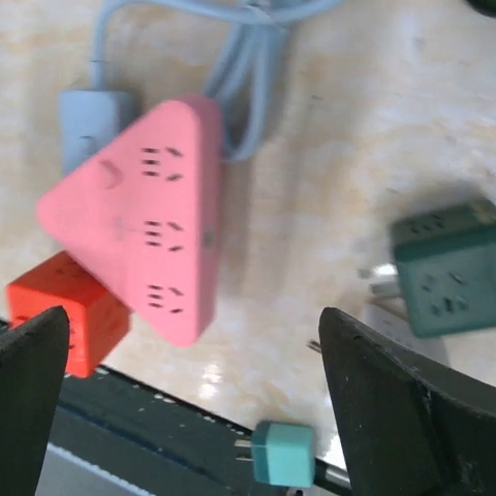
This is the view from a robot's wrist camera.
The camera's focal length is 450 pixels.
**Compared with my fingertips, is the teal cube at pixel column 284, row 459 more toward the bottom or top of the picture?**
bottom

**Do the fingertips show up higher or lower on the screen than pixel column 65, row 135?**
lower

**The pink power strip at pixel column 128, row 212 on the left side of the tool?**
yes

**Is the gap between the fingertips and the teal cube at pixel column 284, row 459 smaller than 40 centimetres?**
yes

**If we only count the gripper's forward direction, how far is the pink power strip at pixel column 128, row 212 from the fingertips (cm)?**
~10.4 centimetres

